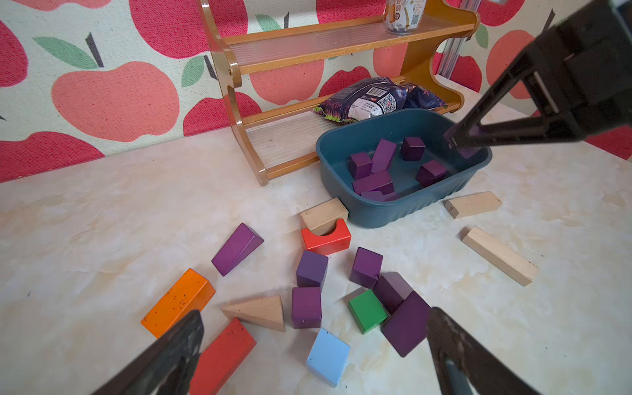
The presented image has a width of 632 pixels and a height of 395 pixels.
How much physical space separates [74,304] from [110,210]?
0.132m

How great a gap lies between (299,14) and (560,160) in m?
0.574

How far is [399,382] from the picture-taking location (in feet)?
0.670

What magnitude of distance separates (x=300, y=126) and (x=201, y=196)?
246 millimetres

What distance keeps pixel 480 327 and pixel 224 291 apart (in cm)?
28.1

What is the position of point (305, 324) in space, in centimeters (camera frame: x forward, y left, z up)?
(22.1, 0.6, -12.3)

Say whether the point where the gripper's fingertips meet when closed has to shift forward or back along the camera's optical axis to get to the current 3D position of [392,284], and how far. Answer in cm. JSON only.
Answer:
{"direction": "forward", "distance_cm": 12.8}

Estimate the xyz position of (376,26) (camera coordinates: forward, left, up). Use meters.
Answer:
(0.441, -0.129, 0.310)

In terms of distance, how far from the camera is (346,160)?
0.387m

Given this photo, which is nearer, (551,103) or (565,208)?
(551,103)

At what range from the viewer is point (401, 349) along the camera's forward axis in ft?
0.699

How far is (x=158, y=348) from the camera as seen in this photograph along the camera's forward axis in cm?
7.2

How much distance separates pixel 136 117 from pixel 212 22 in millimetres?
259

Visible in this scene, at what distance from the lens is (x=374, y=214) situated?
27.4 cm

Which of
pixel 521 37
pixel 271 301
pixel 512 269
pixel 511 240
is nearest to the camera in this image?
pixel 271 301

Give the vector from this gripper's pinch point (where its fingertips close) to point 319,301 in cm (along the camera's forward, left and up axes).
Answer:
(12.6, -0.8, -5.1)

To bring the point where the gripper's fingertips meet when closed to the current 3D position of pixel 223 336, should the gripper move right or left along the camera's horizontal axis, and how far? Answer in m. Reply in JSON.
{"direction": "left", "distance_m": 0.085}

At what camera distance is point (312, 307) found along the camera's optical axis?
217 millimetres

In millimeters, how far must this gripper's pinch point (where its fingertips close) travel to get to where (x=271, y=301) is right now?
142

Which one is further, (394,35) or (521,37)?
(521,37)

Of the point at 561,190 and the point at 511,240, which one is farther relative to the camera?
the point at 561,190

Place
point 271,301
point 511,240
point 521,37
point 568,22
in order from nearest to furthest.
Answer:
point 568,22 → point 271,301 → point 511,240 → point 521,37

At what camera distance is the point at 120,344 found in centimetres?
22.2

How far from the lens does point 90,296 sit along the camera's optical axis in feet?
0.829

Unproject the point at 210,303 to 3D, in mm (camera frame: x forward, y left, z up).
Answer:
(248, 113, -117)

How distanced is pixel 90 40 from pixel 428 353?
24.30 inches

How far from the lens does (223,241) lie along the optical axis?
0.300 metres
